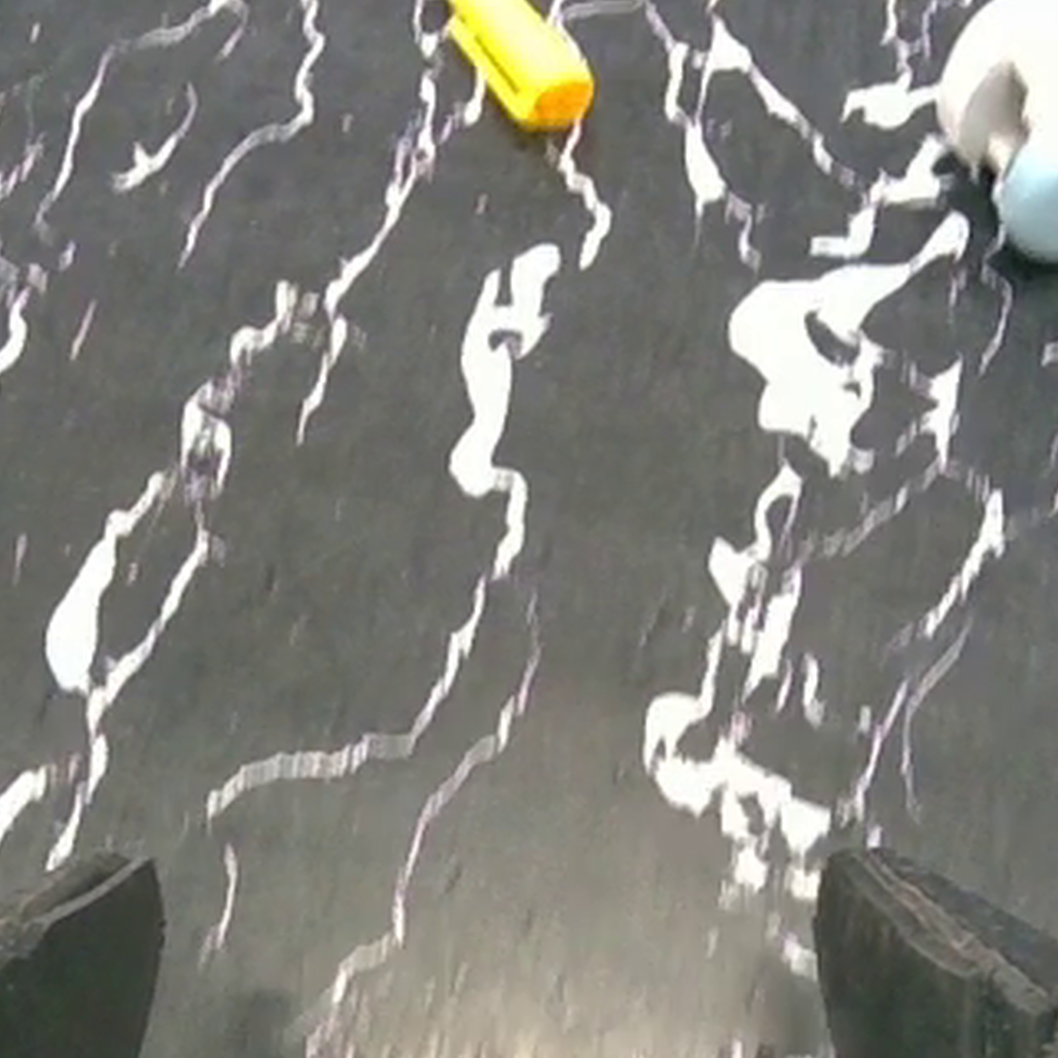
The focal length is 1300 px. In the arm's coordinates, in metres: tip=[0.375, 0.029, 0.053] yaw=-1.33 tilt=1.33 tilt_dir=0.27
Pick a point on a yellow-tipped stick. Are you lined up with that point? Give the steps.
Yellow-tipped stick: pixel (509, 44)
Spot straight below the gripper: (483, 951)
Offset right in the picture ≈ 0.006 m
Offset up in the picture ≈ 0.171 m
Picture right, in the arm's axes = (cos(yaw), sin(yaw)) = (cos(-1.33), sin(-1.33)) = (0.238, -0.971)
Picture up, in the arm's axes = (-sin(yaw), cos(yaw)) = (0.971, 0.238)
Move = offset right × picture right + offset up × picture up = 0.006 × (0.238, -0.971) + 0.171 × (0.971, 0.238) = (0.167, 0.035) m
Target = tip + move = (0.375, 0.029) + (0.167, 0.035) = (0.542, 0.064) m
Length of the move = √(0.167² + 0.035²) = 0.171 m
Lined up (within 0.02 m)? 0.171 ≥ 0.02, so no
